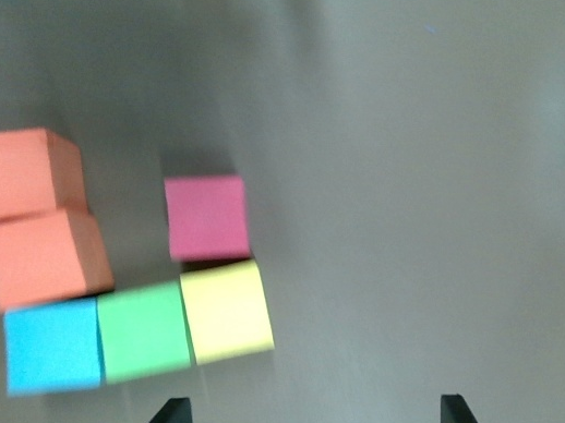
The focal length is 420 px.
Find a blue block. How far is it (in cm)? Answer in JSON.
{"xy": [55, 343], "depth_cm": 30.0}
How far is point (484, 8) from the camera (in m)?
0.431
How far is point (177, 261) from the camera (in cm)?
37.3
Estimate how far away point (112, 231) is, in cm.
36.4
